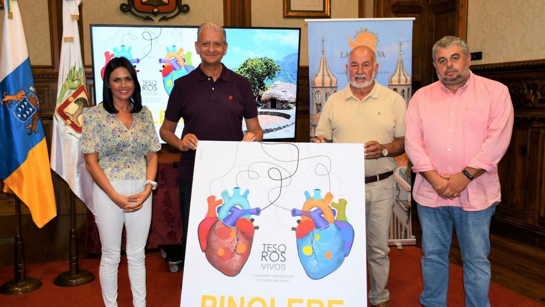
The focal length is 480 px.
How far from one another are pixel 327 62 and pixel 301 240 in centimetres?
227

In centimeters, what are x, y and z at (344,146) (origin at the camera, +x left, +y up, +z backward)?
(-35, 3, -231)

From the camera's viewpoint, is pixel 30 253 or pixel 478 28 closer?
pixel 30 253

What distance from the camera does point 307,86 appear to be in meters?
5.78

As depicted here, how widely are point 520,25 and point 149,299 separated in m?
4.01

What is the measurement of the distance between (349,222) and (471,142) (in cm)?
78

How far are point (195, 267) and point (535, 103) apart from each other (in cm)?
358

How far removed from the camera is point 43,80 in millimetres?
5156

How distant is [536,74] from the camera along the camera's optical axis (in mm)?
4277

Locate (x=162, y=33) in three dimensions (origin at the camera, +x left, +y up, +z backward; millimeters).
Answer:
(1067, 1166, -4691)

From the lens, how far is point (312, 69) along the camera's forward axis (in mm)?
4070

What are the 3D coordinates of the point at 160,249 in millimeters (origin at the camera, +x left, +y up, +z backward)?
(959, -817, -4113)

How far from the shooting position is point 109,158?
2.58m

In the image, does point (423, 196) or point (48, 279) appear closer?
point (423, 196)

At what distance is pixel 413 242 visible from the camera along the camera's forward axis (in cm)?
434

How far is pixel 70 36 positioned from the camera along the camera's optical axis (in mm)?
3479

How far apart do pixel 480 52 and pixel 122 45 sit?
360 cm

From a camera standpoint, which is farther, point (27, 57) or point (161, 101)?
point (161, 101)

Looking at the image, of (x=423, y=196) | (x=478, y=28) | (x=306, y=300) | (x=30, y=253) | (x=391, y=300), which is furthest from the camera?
(x=478, y=28)

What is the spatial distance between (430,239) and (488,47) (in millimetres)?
3065

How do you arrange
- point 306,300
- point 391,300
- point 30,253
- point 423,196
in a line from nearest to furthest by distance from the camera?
point 306,300 → point 423,196 → point 391,300 → point 30,253

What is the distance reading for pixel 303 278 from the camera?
2.11 m

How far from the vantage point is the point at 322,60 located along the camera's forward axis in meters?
4.08
